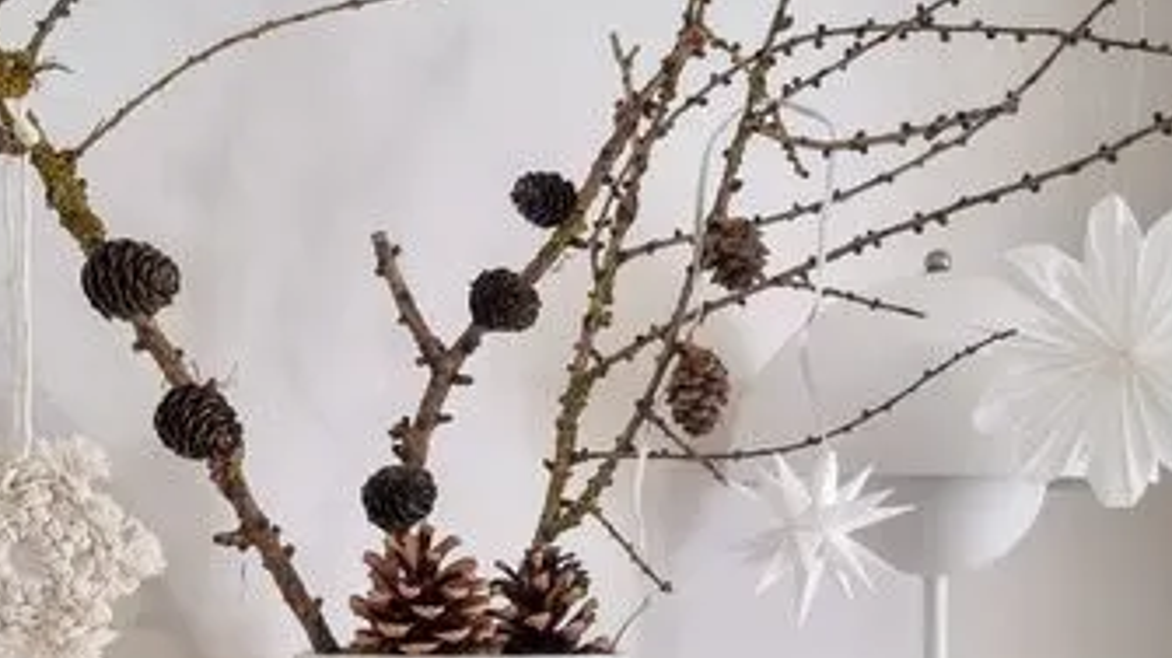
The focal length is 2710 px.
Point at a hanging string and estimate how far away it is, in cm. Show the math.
Pixel: (22, 295)
Opposite edges: (19, 124), (22, 453)
Apparent size = √((22 - 19)² + (453 - 124)²) = 329 px
Physical size ≈ 10.6 cm
Depth = focal length · physical size / apparent size = 2710 · 10.6 / 329 = 87.3 cm
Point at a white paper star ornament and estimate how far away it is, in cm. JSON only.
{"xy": [1124, 358], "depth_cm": 100.7}
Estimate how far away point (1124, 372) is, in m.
1.009
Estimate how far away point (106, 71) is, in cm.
93.6
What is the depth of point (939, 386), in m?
1.135
